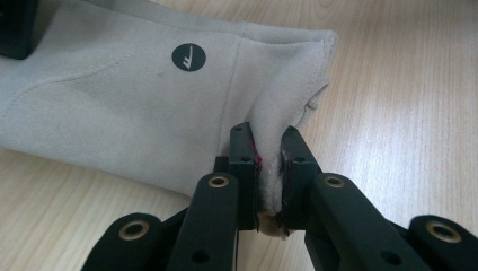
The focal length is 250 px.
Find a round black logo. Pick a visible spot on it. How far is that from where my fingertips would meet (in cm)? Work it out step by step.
Where the fingertips would meet: pixel (259, 152), depth ~ 11.4 cm
Round black logo: pixel (188, 53), depth ~ 15.1 cm
Forward = object depth - fingertip depth = 15.1 - 11.4 = 3.7 cm
Right of the fingertips ~ -4.1 cm
Down from the fingertips ~ -5.8 cm
Total distance = sqrt(forward**2 + right**2 + down**2) = sqrt(3.7**2 + (-4.1)**2 + (-5.8)**2) = 8.0 cm
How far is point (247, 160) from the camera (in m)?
0.080
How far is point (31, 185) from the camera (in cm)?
16.3
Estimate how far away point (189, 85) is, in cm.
13.7
